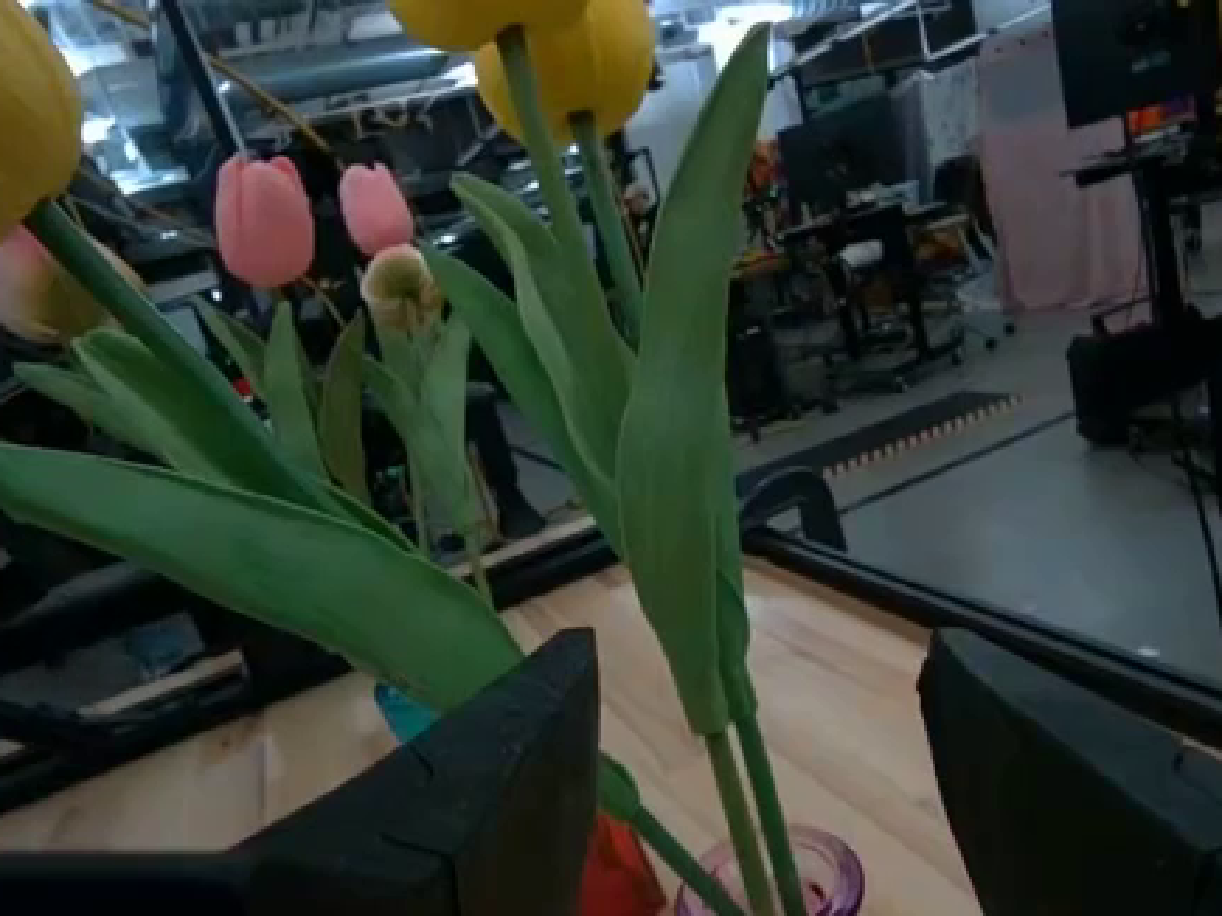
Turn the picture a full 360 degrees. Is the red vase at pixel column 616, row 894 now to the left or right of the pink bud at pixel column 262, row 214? right
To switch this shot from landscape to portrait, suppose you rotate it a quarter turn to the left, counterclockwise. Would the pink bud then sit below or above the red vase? below
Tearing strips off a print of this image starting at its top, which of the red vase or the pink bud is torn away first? the pink bud
